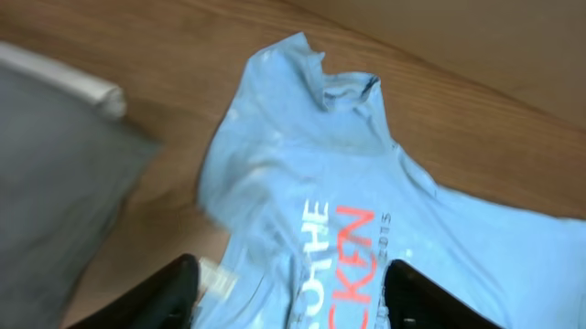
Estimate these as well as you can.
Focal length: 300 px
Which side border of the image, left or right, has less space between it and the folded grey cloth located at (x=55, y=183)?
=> Left
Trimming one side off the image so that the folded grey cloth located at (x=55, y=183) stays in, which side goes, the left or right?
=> Right
